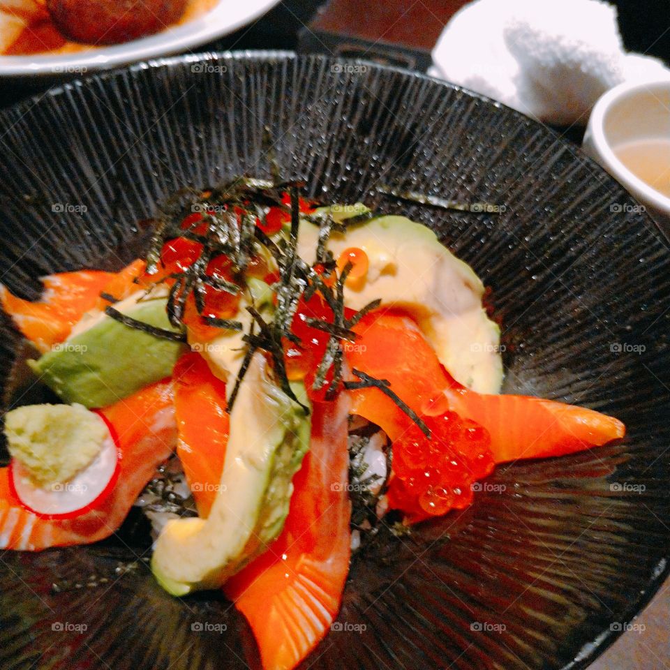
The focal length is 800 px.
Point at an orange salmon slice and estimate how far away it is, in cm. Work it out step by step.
Pixel: (443, 392)
Opposite edges: (349, 352), (617, 438)
Apparent span = √((617 - 349)² + (438 - 352)²) = 281 px
Actual span ≈ 8.1 cm
Distance = focal length · actual span / apparent span = 800 · 8.1 / 281 = 23.1 cm
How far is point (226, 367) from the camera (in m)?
0.21
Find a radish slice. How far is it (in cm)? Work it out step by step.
Pixel: (71, 489)
Opposite edges: (19, 500), (118, 468)
Apparent span = √((118 - 19)² + (500 - 468)²) = 104 px
Actual span ≈ 2.8 cm
Distance = focal length · actual span / apparent span = 800 · 2.8 / 104 = 21.5 cm
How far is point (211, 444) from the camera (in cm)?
21.7
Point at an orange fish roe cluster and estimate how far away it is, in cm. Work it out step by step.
Pixel: (438, 466)
Opposite edges: (398, 508), (477, 424)
Apparent span = √((477 - 398)² + (508 - 424)²) = 115 px
Actual span ≈ 3.2 cm
Distance = focal length · actual span / apparent span = 800 · 3.2 / 115 = 22.3 cm
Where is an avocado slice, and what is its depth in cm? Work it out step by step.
Pixel: (239, 490)
Opposite edges: (179, 595), (296, 386)
Apparent span = √((296 - 179)² + (595 - 386)²) = 240 px
Actual span ≈ 6.0 cm
Distance = focal length · actual span / apparent span = 800 · 6.0 / 240 = 20.0 cm
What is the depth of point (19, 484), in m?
0.21
